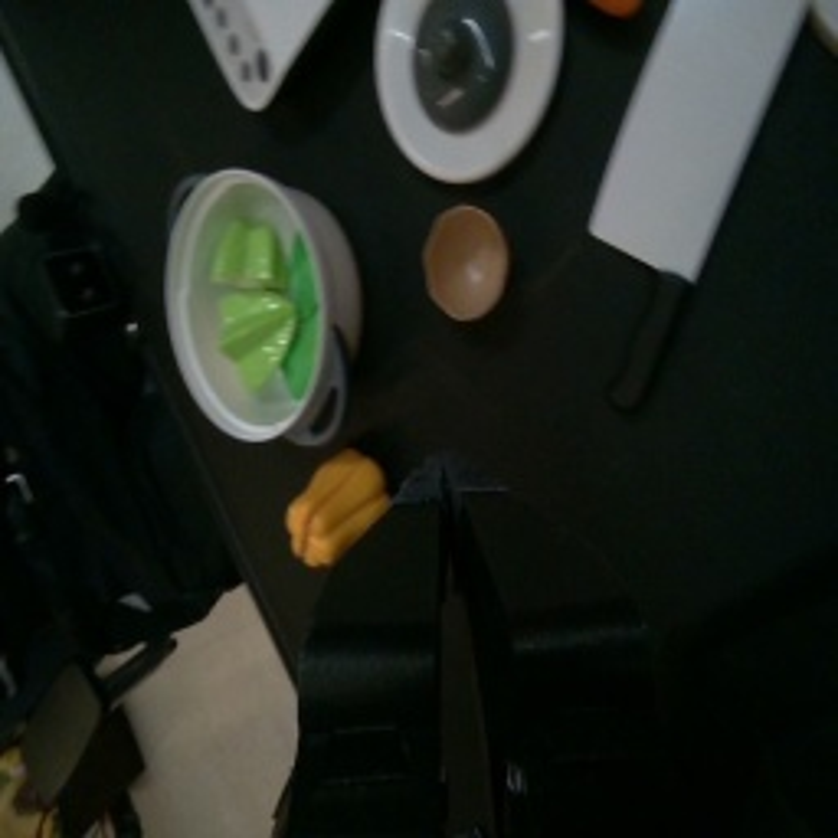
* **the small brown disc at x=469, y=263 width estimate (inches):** 1.8
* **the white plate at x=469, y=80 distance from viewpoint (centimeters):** 26.7
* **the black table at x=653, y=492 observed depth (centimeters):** 27.0
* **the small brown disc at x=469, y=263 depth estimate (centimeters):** 28.0
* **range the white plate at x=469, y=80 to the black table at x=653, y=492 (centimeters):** 18.9
